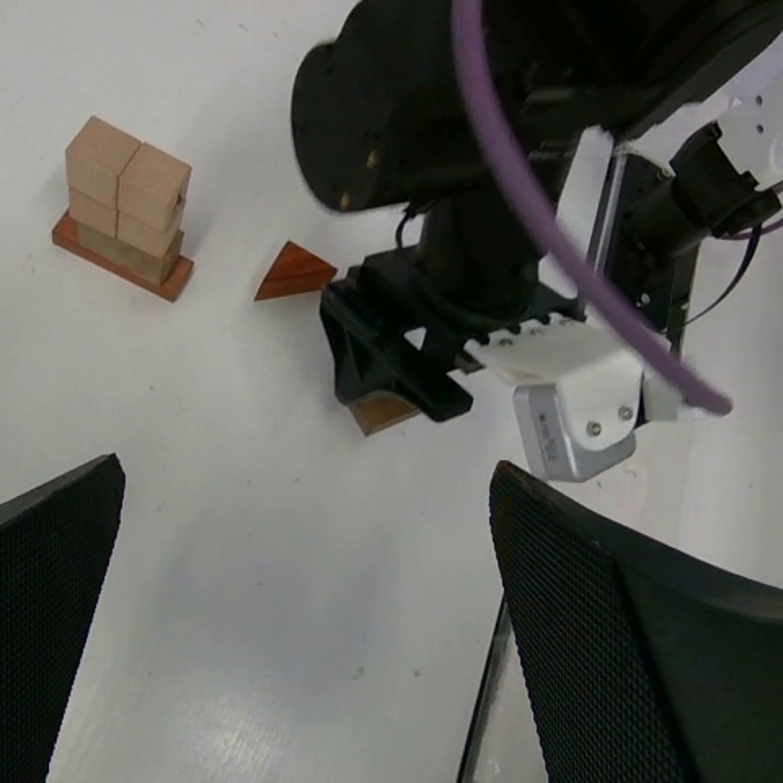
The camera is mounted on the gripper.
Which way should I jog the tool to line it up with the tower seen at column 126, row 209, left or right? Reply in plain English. To bring the tool in line with the tower seen at column 126, row 209, nudge it left.
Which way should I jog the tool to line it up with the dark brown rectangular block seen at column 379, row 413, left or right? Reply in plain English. To bring the tool in line with the dark brown rectangular block seen at column 379, row 413, nudge it right.
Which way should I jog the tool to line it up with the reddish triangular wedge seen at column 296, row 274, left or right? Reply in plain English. To bring the tool in line with the reddish triangular wedge seen at column 296, row 274, nudge it left.
